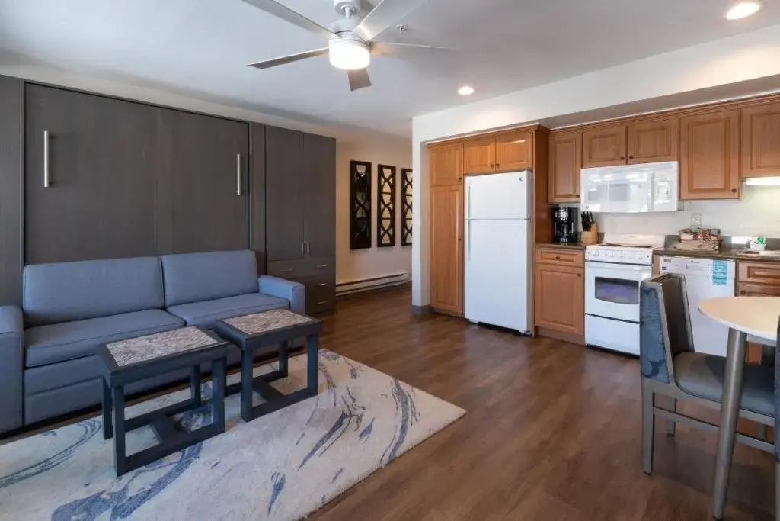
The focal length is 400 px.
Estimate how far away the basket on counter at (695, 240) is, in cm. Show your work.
Endpoints: (676, 245), (720, 245)
Physical size ≈ 38.2 cm
Apparent size = 720 − 676 = 44 px
Depth = focal length × physical size / apparent size = 400 × 38.2 / 44 = 347.3 cm
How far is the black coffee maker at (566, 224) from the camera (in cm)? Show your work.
Endpoints: (564, 205), (564, 243)
Physical size ≈ 41.3 cm
Apparent size = 243 − 205 = 38 px
Depth = focal length × physical size / apparent size = 400 × 41.3 / 38 = 434.7 cm
